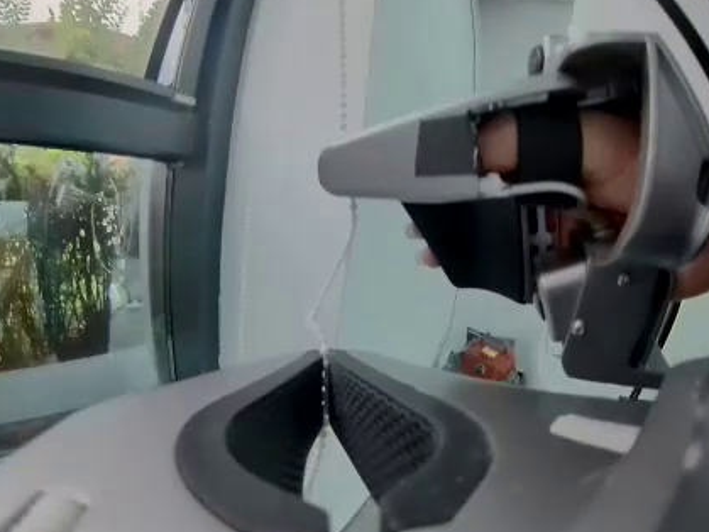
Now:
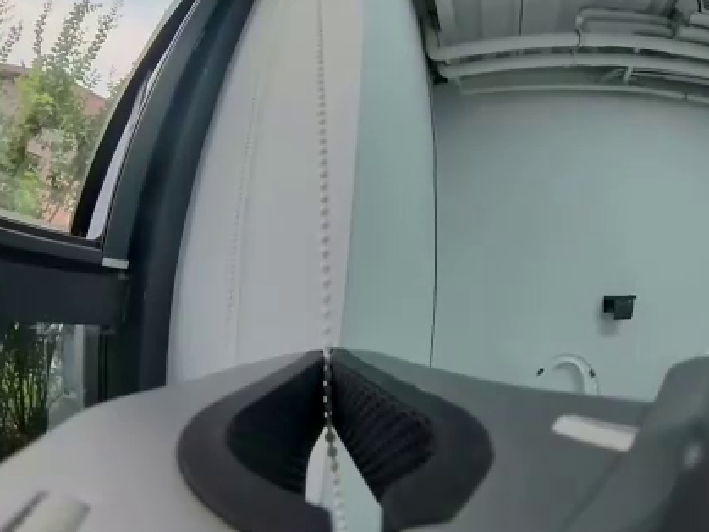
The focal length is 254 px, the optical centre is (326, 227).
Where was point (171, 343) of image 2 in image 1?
[230, 163]
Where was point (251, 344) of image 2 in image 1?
[297, 129]
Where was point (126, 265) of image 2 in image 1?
[193, 102]
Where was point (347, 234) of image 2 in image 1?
[369, 28]
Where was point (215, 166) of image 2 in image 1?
[265, 21]
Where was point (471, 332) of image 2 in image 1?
hidden
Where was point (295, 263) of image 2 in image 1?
[331, 58]
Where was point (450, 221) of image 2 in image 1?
hidden
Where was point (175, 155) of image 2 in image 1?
[230, 16]
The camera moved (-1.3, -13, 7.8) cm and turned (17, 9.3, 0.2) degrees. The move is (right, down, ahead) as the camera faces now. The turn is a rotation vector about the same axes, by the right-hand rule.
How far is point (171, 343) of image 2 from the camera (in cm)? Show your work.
In image 1: (230, 163)
Lens distortion: too large to triangulate
Estimated depth ≈ 26.9 cm
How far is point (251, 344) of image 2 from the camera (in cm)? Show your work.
In image 1: (297, 129)
Lens distortion: too large to triangulate
Estimated depth ≈ 21.1 cm
